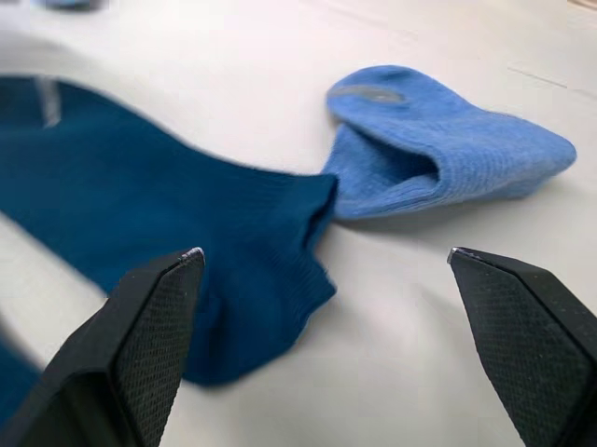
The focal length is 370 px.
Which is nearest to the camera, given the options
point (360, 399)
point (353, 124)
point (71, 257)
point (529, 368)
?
point (529, 368)

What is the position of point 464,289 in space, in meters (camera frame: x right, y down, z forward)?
(0.045, 0.018, 0.096)

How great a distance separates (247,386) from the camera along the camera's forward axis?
0.377ft

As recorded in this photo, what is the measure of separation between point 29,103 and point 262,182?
0.449 feet

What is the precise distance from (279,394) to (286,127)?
0.130 meters

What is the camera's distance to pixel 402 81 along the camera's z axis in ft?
0.676

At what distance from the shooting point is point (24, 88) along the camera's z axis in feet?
0.643

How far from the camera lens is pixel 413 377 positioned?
115mm

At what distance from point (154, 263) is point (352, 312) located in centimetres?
7.6

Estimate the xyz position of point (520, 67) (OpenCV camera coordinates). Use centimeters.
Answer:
(14.5, -10.1, 23.2)

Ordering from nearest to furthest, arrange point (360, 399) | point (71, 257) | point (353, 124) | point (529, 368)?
1. point (529, 368)
2. point (360, 399)
3. point (71, 257)
4. point (353, 124)

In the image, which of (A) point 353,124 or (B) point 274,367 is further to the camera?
(A) point 353,124

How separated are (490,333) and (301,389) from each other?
0.060 metres

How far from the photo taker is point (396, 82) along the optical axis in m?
0.206

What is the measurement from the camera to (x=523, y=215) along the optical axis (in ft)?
0.525

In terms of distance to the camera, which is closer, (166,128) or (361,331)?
(361,331)

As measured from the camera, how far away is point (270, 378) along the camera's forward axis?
11.7cm

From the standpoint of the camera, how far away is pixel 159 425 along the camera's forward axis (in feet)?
0.228

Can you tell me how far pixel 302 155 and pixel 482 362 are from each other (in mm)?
122

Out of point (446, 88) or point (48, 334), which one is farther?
point (446, 88)

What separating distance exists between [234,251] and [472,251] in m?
0.080

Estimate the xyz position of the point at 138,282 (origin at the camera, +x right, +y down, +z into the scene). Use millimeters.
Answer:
(-32, 12, 73)

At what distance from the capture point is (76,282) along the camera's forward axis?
0.137 meters
